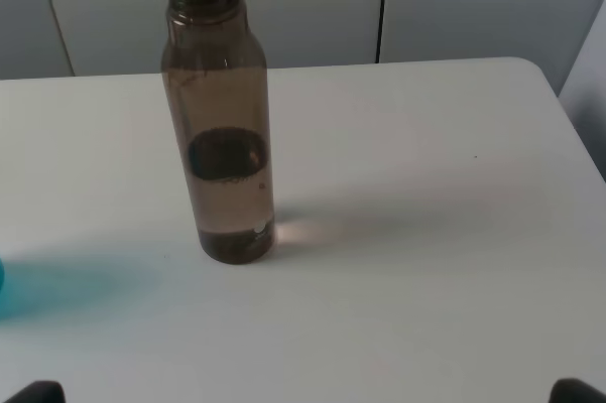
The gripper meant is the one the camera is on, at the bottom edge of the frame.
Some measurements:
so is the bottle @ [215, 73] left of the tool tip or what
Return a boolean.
true
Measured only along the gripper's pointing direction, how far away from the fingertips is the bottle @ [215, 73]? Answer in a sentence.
Looking down the gripper's axis, the fingertips are behind the bottle @ [215, 73] by 274 mm.
